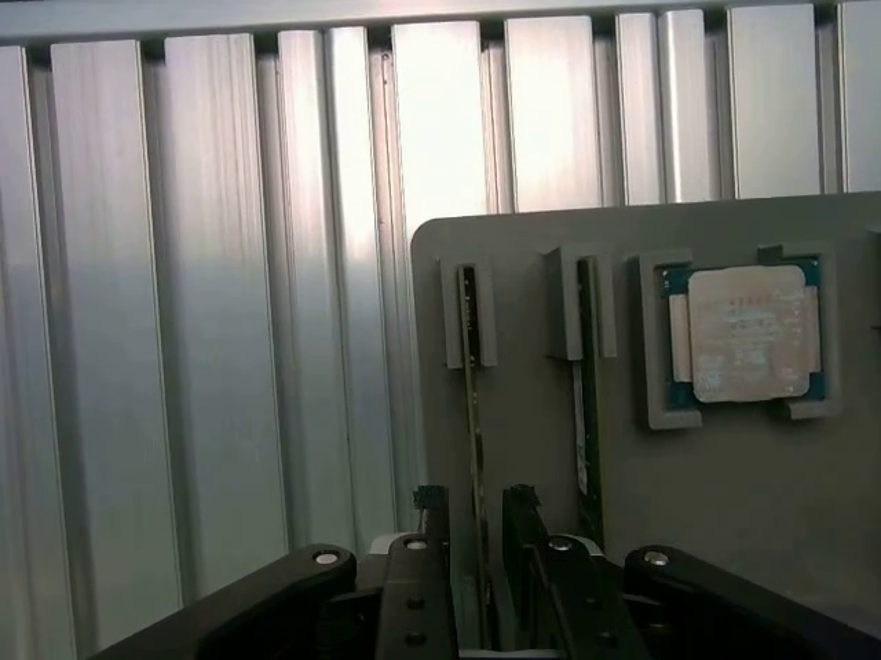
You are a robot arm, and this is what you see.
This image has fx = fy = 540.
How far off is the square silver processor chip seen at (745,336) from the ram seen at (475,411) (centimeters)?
9.0 centimeters
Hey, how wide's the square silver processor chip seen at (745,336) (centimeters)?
4.1 centimeters
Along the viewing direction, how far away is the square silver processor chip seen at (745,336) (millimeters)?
173 millimeters
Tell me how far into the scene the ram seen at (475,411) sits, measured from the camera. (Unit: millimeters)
178 millimeters
